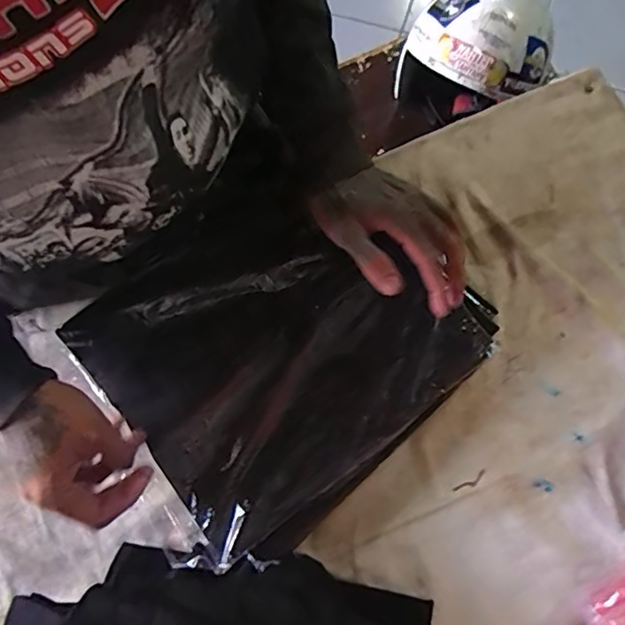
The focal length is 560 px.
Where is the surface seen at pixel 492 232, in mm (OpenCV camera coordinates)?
(183, -81, 565)

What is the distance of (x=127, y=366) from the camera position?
492mm

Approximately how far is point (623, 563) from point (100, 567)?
1.539 ft

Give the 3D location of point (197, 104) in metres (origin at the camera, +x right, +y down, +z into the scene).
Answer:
(-0.077, -0.140, 0.375)

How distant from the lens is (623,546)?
1.611ft

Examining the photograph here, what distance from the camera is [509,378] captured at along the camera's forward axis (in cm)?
54.3

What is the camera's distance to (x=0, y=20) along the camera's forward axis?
0.719 feet

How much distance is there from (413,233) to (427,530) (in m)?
0.28

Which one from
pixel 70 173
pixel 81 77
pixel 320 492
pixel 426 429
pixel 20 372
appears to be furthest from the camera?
pixel 426 429

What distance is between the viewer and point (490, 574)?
502mm

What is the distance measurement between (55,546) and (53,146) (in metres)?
0.39

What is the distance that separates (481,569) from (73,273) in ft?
1.48

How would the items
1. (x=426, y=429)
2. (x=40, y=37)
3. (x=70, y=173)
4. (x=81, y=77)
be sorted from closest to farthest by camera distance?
(x=40, y=37), (x=81, y=77), (x=70, y=173), (x=426, y=429)

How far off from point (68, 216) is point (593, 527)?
0.50 m

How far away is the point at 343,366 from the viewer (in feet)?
1.61

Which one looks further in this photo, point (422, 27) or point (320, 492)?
point (422, 27)

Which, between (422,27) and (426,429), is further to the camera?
(422,27)

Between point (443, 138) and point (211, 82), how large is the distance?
294 millimetres

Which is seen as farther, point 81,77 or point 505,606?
point 505,606

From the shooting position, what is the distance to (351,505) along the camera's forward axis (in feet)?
1.73

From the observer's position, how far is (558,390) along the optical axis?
0.54m

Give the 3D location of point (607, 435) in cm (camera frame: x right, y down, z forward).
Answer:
(27.7, 11.5, 52.2)

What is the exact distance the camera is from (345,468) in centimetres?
47.5
